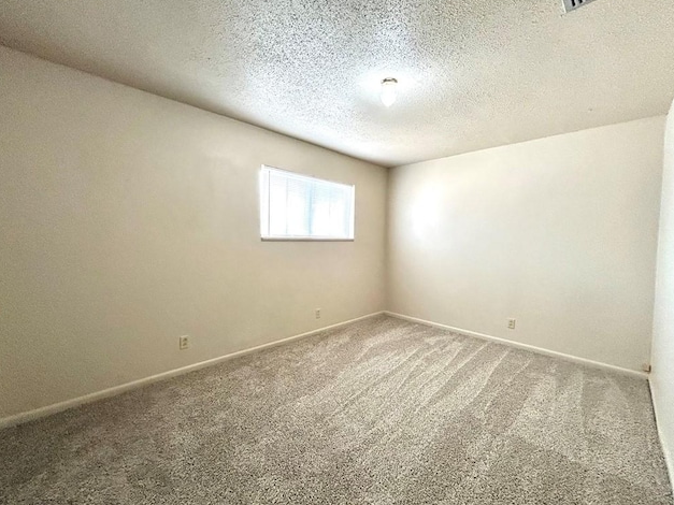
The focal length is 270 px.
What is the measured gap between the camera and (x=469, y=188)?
11.5 ft

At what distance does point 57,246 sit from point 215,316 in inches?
48.8

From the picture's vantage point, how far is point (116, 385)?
82.5 inches

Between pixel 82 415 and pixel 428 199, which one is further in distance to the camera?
pixel 428 199

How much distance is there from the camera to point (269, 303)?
3011 mm

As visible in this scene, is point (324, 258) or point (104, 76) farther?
point (324, 258)

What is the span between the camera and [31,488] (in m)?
1.30

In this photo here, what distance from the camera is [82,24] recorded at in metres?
1.45

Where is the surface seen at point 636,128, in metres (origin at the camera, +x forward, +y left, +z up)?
(2.43, -2.69, 1.11)

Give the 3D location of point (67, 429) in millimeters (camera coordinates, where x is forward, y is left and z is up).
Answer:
(1704, 1668, -1094)

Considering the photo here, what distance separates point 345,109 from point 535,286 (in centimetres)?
276

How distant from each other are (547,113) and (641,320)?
2044 millimetres

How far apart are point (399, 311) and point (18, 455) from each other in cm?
389

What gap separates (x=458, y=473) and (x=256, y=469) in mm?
1049

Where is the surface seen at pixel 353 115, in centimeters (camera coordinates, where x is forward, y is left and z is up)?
(249, -15, 125)

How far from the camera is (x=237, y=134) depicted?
268cm

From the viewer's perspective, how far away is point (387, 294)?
444 centimetres

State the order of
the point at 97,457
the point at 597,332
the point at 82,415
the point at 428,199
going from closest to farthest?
the point at 97,457
the point at 82,415
the point at 597,332
the point at 428,199

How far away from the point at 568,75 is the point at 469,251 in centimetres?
208

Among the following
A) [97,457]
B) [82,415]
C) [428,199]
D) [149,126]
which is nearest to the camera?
[97,457]

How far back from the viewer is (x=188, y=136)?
93.7 inches

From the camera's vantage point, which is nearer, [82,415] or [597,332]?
[82,415]

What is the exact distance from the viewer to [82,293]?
6.36 feet
